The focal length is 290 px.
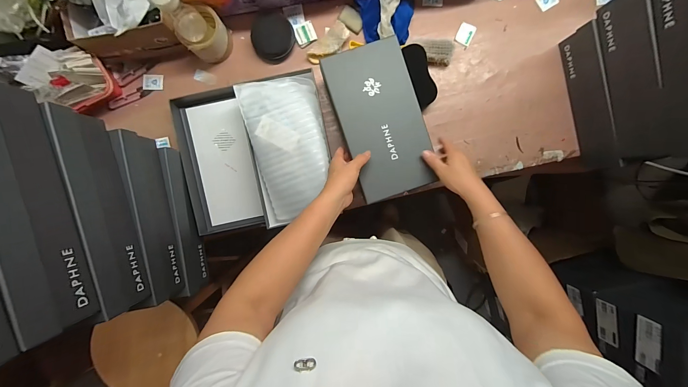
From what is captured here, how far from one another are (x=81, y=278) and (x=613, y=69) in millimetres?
928

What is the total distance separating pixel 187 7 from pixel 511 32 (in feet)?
2.250

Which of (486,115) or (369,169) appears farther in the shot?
(486,115)

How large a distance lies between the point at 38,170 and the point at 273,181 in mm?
335

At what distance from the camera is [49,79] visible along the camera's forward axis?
1.905ft

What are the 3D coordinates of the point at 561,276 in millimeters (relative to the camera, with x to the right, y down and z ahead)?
(623, 238, 835)

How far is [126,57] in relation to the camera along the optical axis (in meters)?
0.629

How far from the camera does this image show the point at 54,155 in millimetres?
378

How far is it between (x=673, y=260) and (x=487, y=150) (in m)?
0.503

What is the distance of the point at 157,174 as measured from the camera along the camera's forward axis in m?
0.559

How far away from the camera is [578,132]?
66.9 cm

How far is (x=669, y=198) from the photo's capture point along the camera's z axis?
2.338 ft

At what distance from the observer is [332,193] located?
471 millimetres

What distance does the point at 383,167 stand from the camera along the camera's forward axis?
577mm

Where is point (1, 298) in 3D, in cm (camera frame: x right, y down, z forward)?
(-33.1, 10.1, 28.2)

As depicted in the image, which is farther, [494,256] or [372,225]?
[372,225]

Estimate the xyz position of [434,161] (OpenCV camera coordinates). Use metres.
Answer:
(0.168, -0.060, 0.541)

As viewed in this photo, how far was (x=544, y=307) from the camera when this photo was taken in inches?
14.84

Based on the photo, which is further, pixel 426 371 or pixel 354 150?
pixel 354 150

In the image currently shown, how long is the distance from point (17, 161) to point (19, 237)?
0.086m

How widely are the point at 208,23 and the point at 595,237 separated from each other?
1408 millimetres

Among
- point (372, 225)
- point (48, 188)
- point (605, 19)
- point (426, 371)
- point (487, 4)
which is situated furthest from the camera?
point (372, 225)

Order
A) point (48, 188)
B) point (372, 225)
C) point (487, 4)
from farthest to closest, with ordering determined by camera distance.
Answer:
point (372, 225)
point (487, 4)
point (48, 188)
